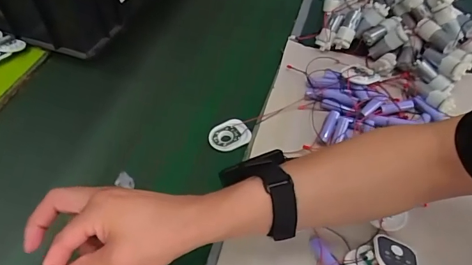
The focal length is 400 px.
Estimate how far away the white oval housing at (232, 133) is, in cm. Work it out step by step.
Edges: (210, 145), (248, 127)
Actual size ≈ 5.9 cm
Apparent size = √((248 - 210)² + (145 - 127)²) = 42 px
Depth = focal length × actual size / apparent size = 400 × 5.9 / 42 = 56.2 cm
